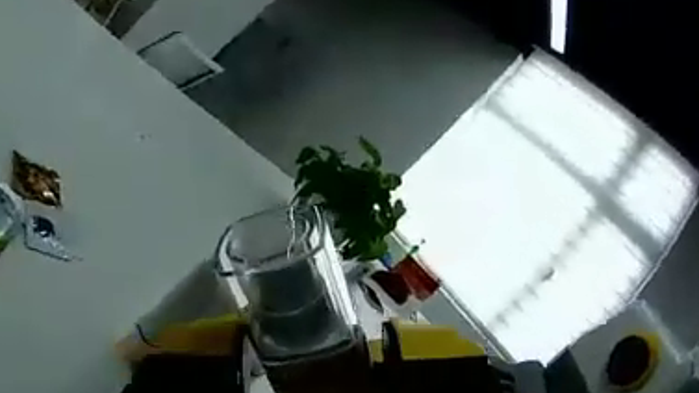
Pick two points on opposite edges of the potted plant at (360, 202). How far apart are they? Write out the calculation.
Actual size ≈ 35.2 cm
Edges: (315, 147), (387, 236)
Apparent size = sqrt((387 - 315)^2 + (236 - 147)^2) = 114 px
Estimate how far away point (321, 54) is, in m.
3.503
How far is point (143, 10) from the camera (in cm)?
261.1
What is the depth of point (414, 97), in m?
2.983
